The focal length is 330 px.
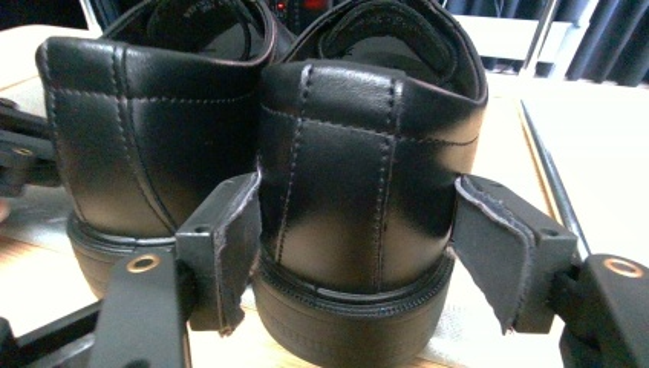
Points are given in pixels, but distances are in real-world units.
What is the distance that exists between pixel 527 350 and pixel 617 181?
0.160 m

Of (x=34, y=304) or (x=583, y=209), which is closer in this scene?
(x=34, y=304)

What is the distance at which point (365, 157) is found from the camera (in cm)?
9.3

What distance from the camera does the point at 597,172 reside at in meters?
0.227

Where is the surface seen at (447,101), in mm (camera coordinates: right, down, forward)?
(34, -23, 91)

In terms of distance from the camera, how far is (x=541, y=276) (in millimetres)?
69

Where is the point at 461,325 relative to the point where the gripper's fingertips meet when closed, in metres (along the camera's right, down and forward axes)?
(0.050, 0.052, 0.028)

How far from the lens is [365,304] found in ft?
0.346

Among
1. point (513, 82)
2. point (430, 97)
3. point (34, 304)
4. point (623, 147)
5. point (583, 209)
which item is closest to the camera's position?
point (430, 97)

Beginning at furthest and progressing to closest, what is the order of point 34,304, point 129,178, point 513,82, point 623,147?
point 513,82
point 623,147
point 34,304
point 129,178

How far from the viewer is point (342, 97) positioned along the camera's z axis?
90mm

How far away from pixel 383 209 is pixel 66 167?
11.2 centimetres

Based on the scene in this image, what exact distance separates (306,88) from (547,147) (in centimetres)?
22.4

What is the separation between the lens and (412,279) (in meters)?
0.112

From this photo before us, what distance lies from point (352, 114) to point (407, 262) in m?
0.052

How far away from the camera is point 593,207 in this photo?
0.660ft

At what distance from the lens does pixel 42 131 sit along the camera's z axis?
0.175 m

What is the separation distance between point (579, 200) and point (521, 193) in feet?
0.118

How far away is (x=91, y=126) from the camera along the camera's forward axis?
4.24 inches

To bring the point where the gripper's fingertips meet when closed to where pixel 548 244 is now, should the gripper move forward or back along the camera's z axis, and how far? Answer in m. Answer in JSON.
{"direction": "back", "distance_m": 0.046}

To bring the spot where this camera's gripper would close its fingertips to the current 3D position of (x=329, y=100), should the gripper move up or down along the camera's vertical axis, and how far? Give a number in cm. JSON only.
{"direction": "up", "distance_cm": 3.1}

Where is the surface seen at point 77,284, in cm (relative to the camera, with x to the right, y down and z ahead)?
(-11.8, 4.8, 15.8)

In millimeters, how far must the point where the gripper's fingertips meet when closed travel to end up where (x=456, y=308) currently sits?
77

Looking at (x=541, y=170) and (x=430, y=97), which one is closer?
(x=430, y=97)

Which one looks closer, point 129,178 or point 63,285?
point 129,178

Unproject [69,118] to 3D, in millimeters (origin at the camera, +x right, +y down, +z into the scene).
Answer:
(-83, -22, 108)
